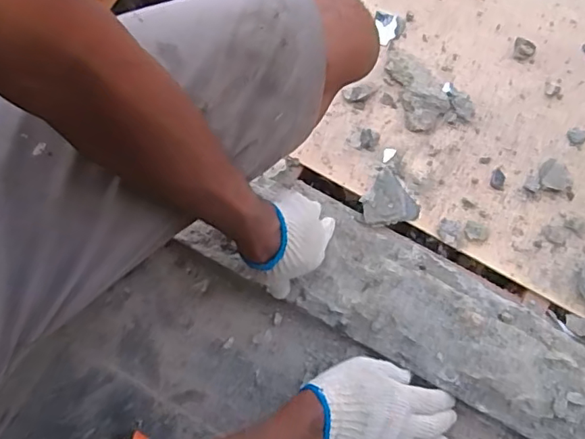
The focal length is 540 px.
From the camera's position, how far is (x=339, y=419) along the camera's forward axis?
0.542 meters

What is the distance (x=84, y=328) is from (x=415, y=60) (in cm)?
62.7

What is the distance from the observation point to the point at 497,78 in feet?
2.800

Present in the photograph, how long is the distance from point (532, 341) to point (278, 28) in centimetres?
45.9

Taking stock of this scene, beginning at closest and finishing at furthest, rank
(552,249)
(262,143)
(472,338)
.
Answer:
1. (262,143)
2. (472,338)
3. (552,249)

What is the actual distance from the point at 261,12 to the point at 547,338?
0.492 metres

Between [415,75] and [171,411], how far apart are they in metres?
0.596

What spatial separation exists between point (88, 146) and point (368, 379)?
0.359 meters

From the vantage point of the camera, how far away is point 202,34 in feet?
1.424

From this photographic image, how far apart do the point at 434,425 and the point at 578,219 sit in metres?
0.404

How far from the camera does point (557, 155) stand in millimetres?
815

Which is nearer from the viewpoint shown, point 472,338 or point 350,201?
point 472,338

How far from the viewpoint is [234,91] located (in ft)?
1.463

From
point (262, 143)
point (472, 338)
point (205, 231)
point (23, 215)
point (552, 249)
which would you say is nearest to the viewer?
point (23, 215)

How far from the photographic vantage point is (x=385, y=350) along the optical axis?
62.6 centimetres

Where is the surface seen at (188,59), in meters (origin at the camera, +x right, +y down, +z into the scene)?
(-0.083, -0.129, 0.430)

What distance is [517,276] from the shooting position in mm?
782

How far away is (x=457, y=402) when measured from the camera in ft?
2.034

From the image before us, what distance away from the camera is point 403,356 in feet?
2.029

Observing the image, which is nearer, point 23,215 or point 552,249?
point 23,215

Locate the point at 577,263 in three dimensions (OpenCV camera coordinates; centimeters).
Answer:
(42.0, 6.4, 77.7)

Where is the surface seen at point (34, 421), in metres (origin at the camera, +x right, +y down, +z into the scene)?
(-0.286, 0.221, 0.656)

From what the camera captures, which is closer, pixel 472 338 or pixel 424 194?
pixel 472 338
